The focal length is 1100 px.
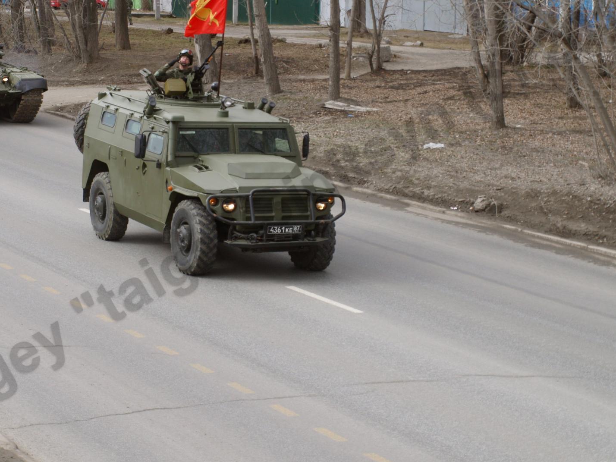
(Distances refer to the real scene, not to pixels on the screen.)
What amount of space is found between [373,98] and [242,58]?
9655 mm

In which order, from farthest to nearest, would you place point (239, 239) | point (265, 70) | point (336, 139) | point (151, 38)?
point (151, 38) → point (265, 70) → point (336, 139) → point (239, 239)

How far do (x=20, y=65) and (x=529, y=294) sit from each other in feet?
86.4

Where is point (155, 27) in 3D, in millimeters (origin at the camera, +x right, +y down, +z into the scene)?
(-7556, -10063, 54127)

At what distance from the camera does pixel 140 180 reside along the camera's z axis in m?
13.2

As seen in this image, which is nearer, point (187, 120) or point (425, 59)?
point (187, 120)

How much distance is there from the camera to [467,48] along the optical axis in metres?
45.4

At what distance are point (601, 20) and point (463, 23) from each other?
24253 mm

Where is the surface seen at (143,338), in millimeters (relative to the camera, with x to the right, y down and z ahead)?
(-1538, 1008, 10288)

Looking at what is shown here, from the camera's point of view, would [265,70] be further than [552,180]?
Yes

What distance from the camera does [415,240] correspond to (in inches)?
601

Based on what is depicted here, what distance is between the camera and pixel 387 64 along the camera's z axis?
37356mm

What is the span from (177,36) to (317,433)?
4055cm

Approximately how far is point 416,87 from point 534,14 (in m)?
14.3

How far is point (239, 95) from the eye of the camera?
28.2m

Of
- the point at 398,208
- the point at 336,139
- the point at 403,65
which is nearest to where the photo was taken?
the point at 398,208

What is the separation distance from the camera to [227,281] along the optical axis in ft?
40.5

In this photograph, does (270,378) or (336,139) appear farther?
(336,139)

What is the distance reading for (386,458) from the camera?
782 cm

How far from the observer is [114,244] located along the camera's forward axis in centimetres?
1393

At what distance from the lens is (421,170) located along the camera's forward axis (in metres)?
19.4

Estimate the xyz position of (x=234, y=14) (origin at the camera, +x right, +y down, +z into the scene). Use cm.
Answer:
(-388, -1144, 5786)

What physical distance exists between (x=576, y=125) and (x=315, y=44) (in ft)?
71.7
